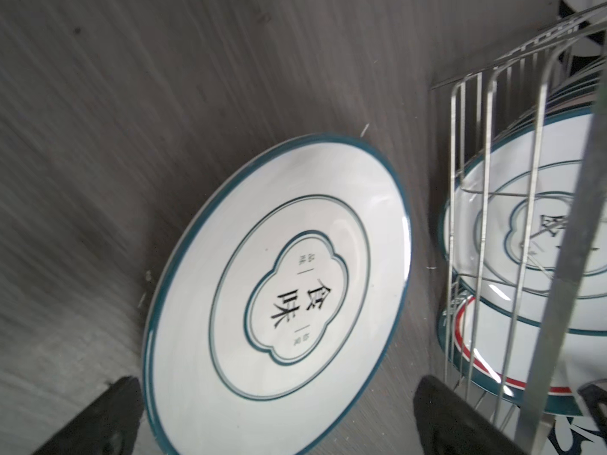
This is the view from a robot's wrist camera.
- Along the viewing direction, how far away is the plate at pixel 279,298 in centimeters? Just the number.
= 16.8
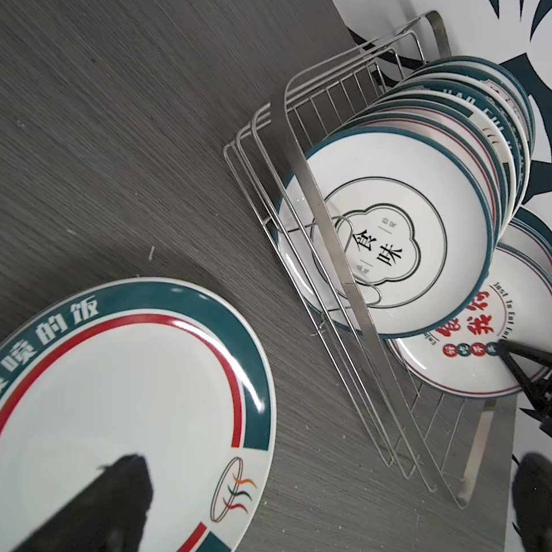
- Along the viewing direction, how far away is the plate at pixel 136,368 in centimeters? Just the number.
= 24.0
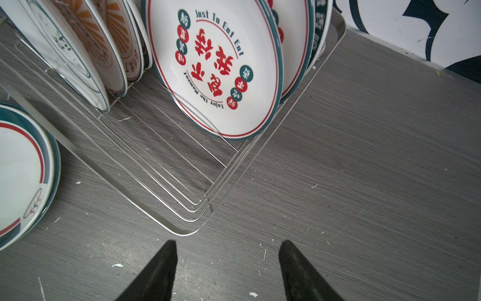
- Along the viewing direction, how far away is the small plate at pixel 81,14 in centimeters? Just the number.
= 17.8
